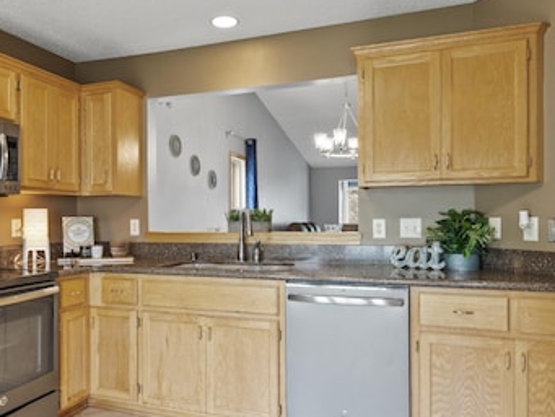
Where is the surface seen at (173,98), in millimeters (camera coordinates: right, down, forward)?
(-743, -776, 3825)

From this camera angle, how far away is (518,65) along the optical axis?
2731 mm

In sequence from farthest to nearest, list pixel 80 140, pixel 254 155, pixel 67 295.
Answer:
pixel 254 155
pixel 80 140
pixel 67 295

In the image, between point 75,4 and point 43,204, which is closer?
point 75,4

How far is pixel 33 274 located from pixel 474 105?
239 cm

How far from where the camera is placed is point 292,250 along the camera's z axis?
11.6 feet

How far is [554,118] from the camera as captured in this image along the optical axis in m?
2.70

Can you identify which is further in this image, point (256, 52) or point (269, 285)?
point (256, 52)

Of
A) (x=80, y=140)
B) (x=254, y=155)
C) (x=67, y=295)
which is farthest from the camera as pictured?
(x=254, y=155)

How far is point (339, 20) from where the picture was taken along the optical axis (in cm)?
333

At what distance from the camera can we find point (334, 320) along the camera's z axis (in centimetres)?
269

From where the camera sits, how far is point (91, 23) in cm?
325

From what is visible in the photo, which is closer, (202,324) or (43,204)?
(202,324)

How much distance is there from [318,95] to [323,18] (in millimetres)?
3945

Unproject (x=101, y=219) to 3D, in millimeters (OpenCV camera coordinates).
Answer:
(-1315, 80, 3976)

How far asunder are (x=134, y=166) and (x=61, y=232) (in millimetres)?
733

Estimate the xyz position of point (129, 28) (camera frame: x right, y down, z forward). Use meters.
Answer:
(-0.92, -1.12, 3.35)

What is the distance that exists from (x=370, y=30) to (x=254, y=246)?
1523 mm

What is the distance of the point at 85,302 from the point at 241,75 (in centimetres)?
177

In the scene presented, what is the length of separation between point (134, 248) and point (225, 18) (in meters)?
1.72

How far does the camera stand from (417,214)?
3264 mm

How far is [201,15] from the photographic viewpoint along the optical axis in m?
3.17

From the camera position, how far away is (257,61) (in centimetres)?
358
